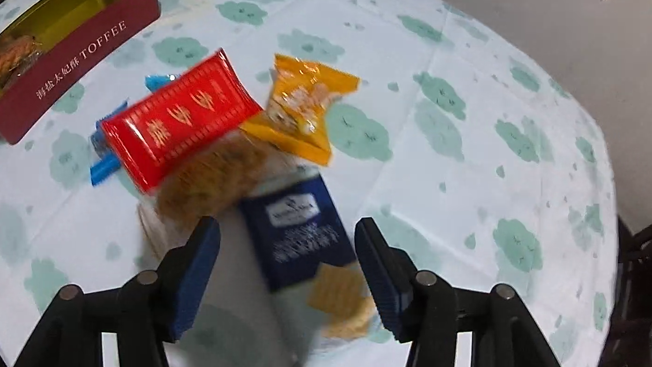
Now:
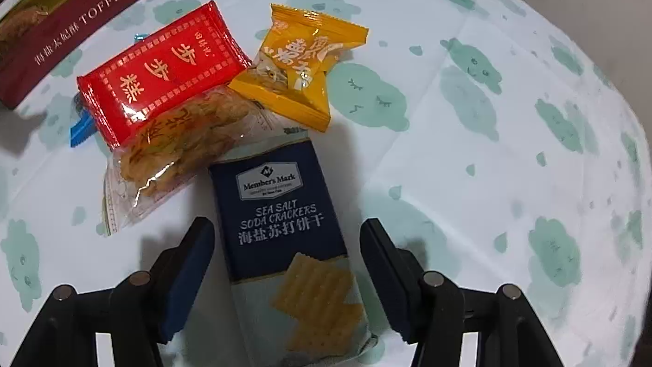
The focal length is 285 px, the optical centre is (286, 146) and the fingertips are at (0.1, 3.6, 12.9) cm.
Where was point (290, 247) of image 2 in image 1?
[315, 259]
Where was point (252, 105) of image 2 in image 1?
[270, 147]
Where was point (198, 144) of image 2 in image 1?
[231, 184]
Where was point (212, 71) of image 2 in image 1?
[228, 115]
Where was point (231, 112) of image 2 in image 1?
[255, 155]
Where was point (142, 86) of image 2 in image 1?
[168, 131]
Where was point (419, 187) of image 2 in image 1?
[404, 203]
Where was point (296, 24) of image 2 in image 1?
[297, 73]
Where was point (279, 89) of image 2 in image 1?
[288, 132]
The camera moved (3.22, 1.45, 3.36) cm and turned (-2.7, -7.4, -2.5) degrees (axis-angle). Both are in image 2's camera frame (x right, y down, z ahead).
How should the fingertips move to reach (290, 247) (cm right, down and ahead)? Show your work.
Same point in image 1: (315, 259)
Lens distortion: small
Corrected for the turn = (315, 259) rotated by (2.7, 7.4, 2.5) degrees = (347, 248)
Parallax in x = 347 - 290 = 57 px
Pixels from centre = 347 - 286 = 61 px
Depth = (focal length * move right - pixels from centre * move ahead) / parallax = (285 * 3.22 - 61 * 3.36) / 57 = (917.7 - 204.96) / 57 = 712.74 / 57 = 12.5 cm
Right of the camera ~ 0.2 cm
Down from the camera ~ 4.6 cm
Offset = (right, down, depth) - fingertips = (0.2, 4.6, 12.5) - (0.1, 3.6, 12.9) = (0.1, 1.0, -0.4) cm
Between the fingers? yes
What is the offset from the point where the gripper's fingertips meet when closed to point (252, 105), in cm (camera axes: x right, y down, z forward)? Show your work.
Same point in image 1: (270, 147)
Lens distortion: small
Corrected for the turn = (270, 147) rotated by (2.7, 7.4, 2.5) degrees = (307, 134)
Parallax in x = 307 - 252 = 55 px
Pixels from centre = 307 - 286 = 21 px
Depth = (focal length * move right - pixels from centre * move ahead) / parallax = (285 * 3.22 - 21 * 3.36) / 55 = (917.7 - 70.56) / 55 = 847.14 / 55 = 15.4 cm
Right of the camera = (x - centre x) * depth / focal length = (252 - 286) * 15.4 / 285 = -1.8 cm
Down from the camera = (y - centre y) * depth / focal length = (105 - 146) * 15.4 / 285 = -2.2 cm
Offset = (right, down, depth) - fingertips = (-1.8, -2.2, 15.4) - (0.1, 3.6, 12.9) = (-1.9, -5.8, 2.5) cm
Between the fingers? no
